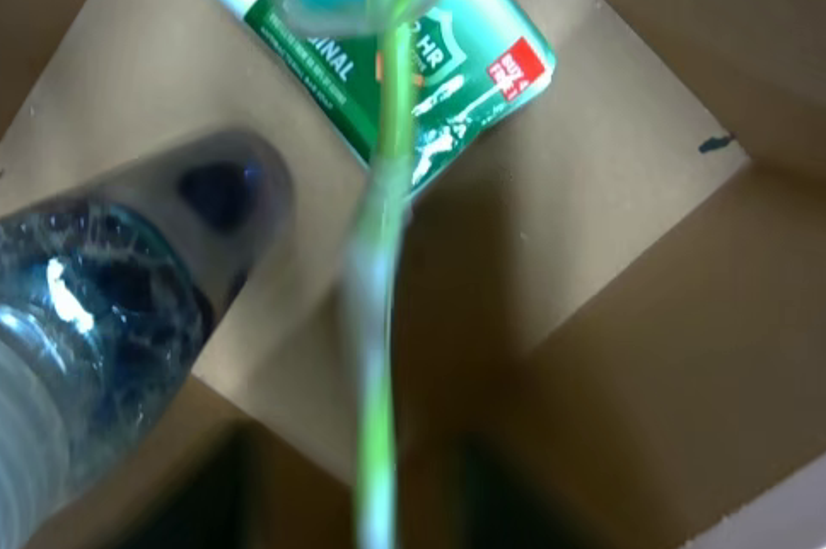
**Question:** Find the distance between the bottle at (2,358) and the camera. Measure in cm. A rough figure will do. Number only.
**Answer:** 8

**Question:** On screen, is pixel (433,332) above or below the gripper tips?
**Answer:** above

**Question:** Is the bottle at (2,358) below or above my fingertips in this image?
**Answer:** above

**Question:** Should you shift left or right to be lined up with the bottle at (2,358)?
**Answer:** left

